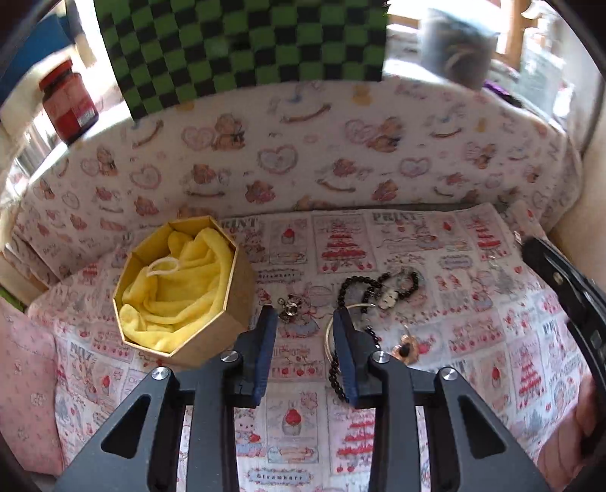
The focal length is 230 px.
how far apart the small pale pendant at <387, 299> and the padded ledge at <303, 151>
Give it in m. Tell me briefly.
0.144 m or so.
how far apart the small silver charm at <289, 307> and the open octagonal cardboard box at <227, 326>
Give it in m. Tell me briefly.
0.055 m or so.
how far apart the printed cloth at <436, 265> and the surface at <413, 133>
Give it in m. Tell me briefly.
0.126 m or so.
